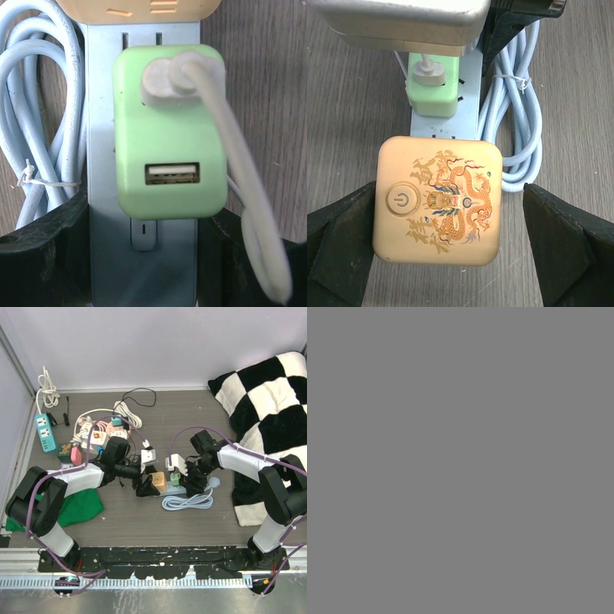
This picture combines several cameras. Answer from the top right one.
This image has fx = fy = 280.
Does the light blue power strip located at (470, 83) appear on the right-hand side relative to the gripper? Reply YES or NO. YES
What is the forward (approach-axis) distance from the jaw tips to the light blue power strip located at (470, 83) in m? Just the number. 0.064
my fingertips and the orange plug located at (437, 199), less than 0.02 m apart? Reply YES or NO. NO
